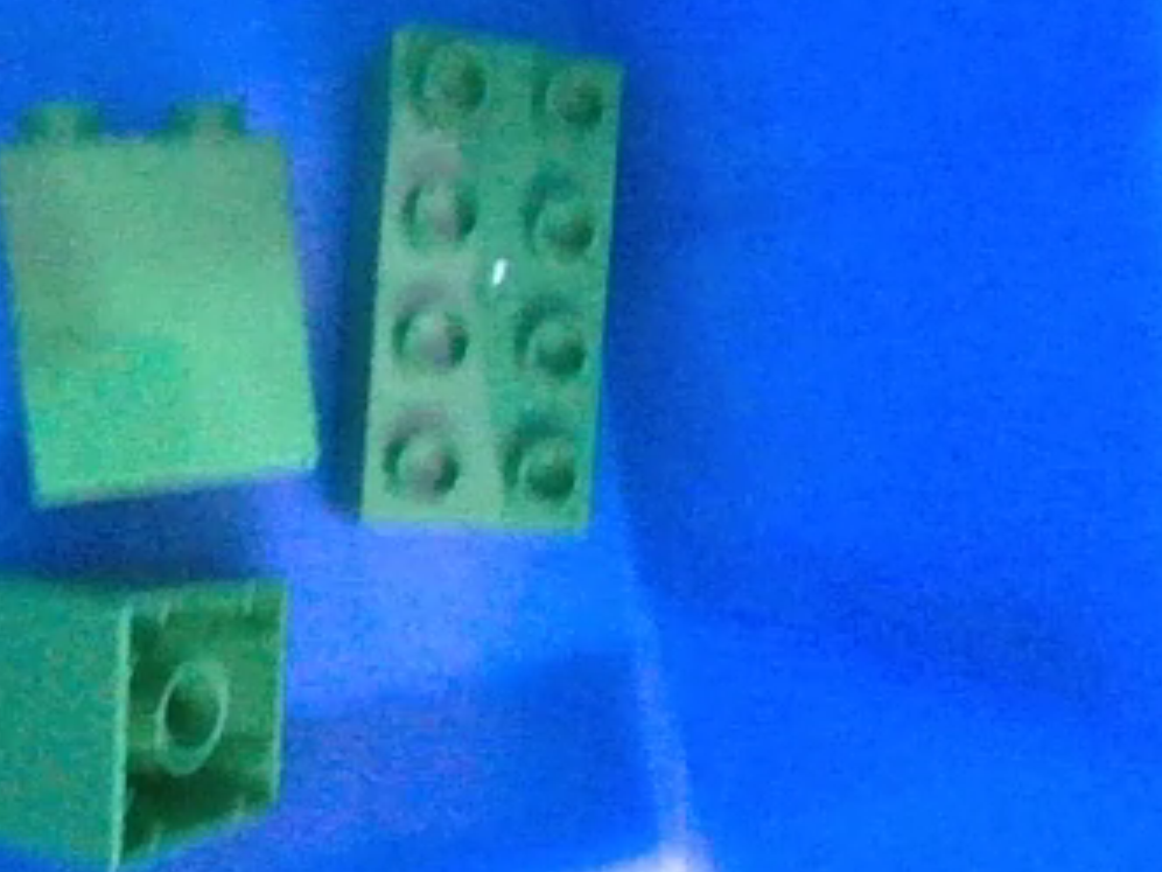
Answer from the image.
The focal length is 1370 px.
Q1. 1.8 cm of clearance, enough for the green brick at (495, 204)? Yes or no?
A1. No.

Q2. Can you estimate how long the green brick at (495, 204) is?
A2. 6 cm.

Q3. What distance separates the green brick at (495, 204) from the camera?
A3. 18 cm.

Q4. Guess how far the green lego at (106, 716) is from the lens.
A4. 15 cm.

